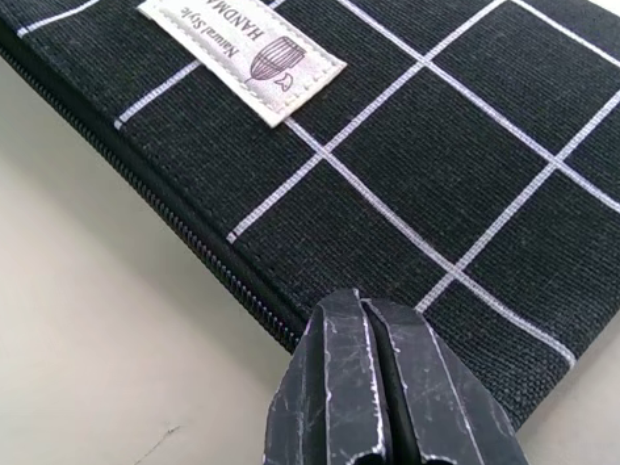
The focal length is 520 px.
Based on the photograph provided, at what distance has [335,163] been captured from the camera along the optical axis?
11.8 centimetres

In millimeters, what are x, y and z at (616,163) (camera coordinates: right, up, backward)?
(71, 16, -118)

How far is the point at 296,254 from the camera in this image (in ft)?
0.355

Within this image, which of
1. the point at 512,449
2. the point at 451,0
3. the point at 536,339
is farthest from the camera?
the point at 451,0

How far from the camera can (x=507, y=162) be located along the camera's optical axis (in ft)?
0.387

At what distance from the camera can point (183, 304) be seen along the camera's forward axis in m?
0.124

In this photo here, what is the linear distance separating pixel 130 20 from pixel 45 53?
0.023m

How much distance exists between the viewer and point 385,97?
0.414ft

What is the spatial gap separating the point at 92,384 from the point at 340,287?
6.1 centimetres

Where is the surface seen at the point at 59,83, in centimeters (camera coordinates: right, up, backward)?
(-6.2, 3.7, -13.0)

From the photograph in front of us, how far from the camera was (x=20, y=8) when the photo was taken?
0.453ft

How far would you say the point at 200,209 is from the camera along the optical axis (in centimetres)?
11.3

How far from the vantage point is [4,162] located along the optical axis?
14.5cm

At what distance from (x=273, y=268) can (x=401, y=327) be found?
1.49 inches

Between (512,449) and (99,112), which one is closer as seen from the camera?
(512,449)

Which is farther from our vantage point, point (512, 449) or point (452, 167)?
point (452, 167)

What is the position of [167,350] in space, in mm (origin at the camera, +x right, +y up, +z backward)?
(-33, -27, -119)

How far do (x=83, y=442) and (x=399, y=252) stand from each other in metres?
0.080

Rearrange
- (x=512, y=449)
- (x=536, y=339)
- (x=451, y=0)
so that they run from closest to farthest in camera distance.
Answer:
(x=512, y=449), (x=536, y=339), (x=451, y=0)

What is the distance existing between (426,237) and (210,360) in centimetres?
5.5

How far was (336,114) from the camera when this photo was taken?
4.88 inches

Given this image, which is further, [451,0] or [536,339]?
[451,0]

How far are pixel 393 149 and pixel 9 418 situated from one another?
105mm
